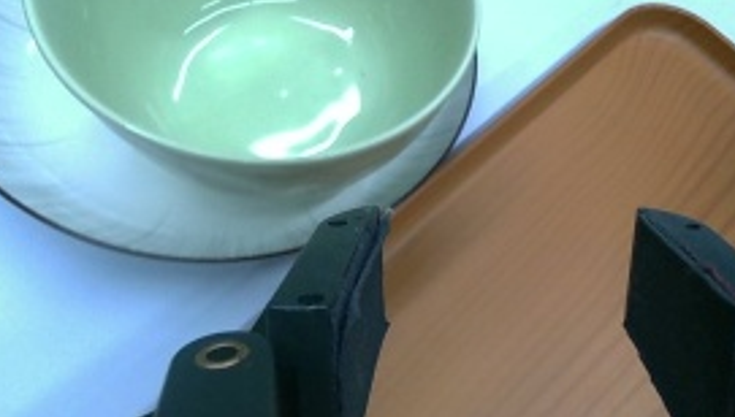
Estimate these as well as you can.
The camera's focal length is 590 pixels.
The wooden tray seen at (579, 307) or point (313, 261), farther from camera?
the wooden tray seen at (579, 307)

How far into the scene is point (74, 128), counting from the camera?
roughly 8.7 inches

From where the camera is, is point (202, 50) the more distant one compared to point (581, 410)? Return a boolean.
true

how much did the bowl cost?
i can't tell what the bowl cost from a photo.

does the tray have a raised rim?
yes, the tray has a raised rim around its edge.

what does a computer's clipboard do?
it temporarily holds whatever you copy or cut so you can paste it somewhere else.

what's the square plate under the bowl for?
the plate under the bowl is actually round, not square, and nothing here shows what it's for.

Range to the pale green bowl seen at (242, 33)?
roughly 9.7 inches

